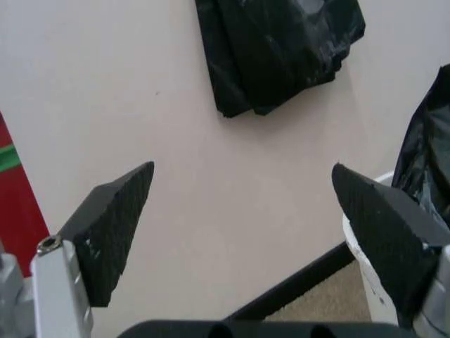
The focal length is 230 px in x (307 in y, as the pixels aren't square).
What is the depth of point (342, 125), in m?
0.606
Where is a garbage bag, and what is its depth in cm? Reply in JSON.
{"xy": [271, 49], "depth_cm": 46.7}
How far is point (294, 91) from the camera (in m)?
0.505
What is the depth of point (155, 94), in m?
0.482
